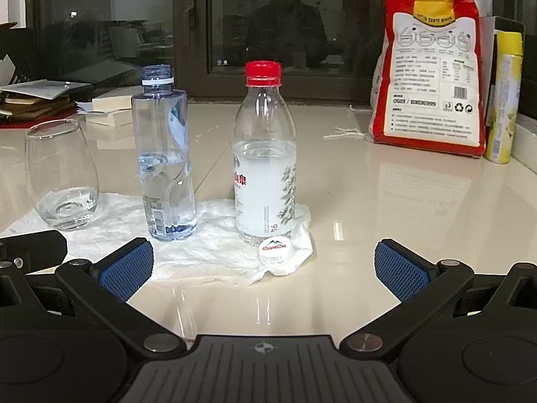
Input: From this photo, how wide is the blue-tinted bottle at [159, 110]? Reply in plain English.
Output: 5 centimeters wide.
